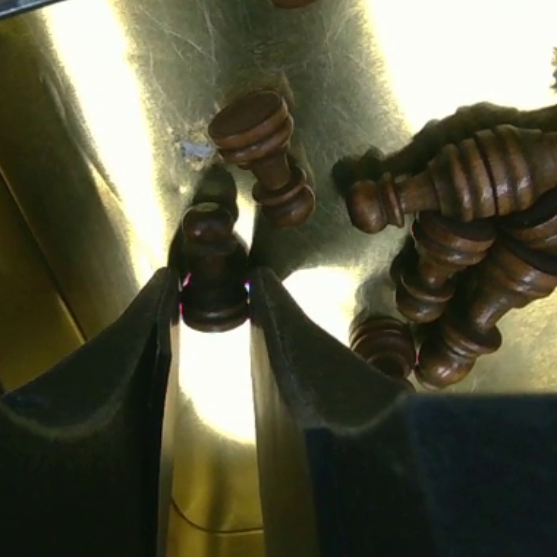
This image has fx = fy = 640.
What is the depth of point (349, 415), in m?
0.070
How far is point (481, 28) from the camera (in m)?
0.120
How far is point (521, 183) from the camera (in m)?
0.118
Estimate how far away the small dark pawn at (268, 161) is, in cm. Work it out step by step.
Physical size ≈ 2.8 cm
Edge pixels: (238, 100), (300, 224)
Size in the image = √((300 − 238)² + (224 − 100)²) = 139 px
Distance = focal length × physical size / size in the image = 640 × 2.8 / 139 = 12.9 cm
